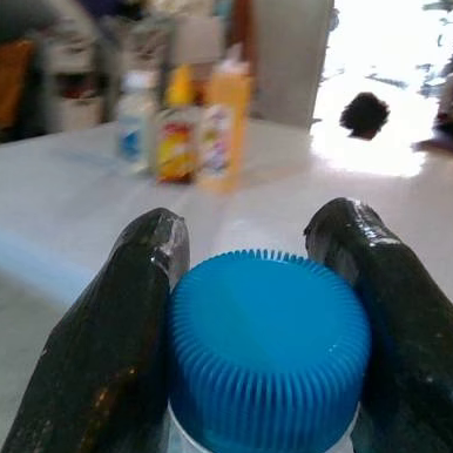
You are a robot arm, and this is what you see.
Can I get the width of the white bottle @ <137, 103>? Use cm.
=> 4.6
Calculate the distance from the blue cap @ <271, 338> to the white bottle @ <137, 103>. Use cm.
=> 56.4
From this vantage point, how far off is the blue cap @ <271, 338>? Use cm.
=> 6.4
